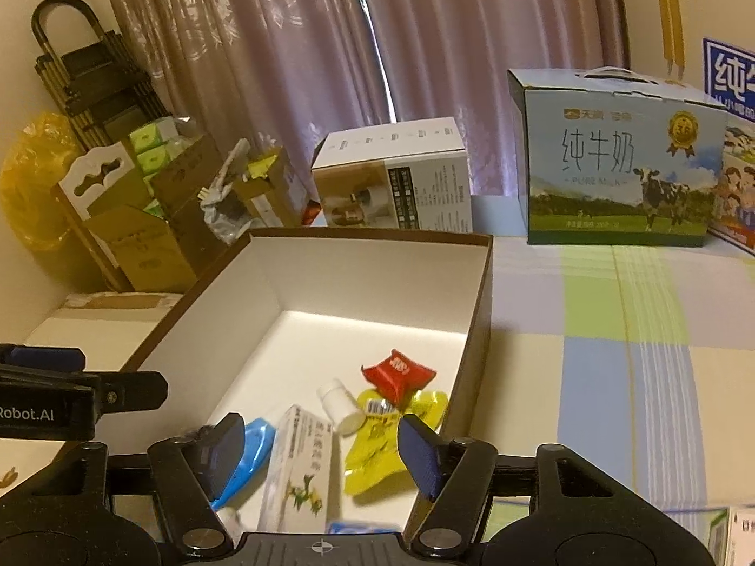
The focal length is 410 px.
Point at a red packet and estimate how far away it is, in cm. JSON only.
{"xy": [396, 373], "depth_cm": 32.0}
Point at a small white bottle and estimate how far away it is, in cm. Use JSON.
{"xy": [339, 406], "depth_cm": 31.8}
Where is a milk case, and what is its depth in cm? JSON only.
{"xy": [620, 173], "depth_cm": 32.6}
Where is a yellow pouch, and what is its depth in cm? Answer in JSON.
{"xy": [385, 441], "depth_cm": 28.6}
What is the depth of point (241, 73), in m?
1.271
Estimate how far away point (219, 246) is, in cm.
114.8
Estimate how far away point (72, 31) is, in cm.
109.0
